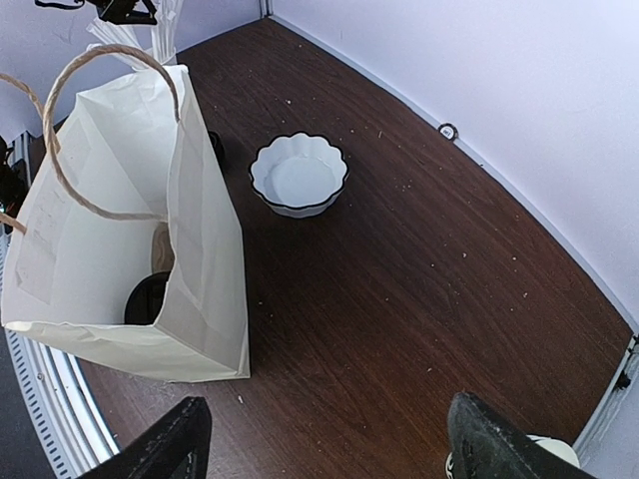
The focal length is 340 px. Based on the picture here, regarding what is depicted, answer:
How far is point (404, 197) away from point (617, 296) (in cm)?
43.6

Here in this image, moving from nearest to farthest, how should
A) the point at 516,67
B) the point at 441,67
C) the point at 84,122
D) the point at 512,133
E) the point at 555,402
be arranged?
the point at 84,122 < the point at 555,402 < the point at 516,67 < the point at 512,133 < the point at 441,67

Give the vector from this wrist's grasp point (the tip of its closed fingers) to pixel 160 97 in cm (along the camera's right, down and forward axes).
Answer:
(-14.4, -17.6, 16.1)

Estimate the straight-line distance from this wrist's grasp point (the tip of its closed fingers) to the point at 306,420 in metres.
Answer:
0.309

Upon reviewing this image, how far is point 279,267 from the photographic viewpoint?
0.446 metres

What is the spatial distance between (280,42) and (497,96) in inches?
20.17

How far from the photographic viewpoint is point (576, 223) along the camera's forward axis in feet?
1.507

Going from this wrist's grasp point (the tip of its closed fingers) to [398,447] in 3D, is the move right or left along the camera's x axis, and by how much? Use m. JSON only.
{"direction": "right", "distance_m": 0.086}

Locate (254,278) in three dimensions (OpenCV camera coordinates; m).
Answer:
(-0.093, 0.055, 0.438)

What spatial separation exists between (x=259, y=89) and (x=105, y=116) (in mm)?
415

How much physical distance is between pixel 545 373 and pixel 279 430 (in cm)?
36.5

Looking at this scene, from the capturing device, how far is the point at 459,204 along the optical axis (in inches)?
19.79

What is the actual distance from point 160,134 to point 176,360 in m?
0.205

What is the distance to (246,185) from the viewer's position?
50.7 centimetres

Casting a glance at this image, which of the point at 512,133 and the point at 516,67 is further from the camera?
the point at 512,133

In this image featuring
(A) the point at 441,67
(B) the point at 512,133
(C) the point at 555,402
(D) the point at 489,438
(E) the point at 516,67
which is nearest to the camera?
(D) the point at 489,438

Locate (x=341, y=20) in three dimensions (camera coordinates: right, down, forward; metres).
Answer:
(0.038, -0.475, 0.639)

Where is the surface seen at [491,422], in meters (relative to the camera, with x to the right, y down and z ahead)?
(0.042, 0.047, 0.069)

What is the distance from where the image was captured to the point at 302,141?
1.662 feet

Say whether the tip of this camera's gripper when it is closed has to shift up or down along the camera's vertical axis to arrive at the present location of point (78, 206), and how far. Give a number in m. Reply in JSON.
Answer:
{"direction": "up", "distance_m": 0.083}

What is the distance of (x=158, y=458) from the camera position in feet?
0.203

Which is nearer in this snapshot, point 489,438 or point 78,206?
point 489,438

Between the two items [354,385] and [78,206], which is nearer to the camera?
[78,206]

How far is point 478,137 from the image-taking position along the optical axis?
55.2 cm

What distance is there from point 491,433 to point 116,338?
19.9 centimetres

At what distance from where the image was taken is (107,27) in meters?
0.415

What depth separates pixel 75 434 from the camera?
317 mm
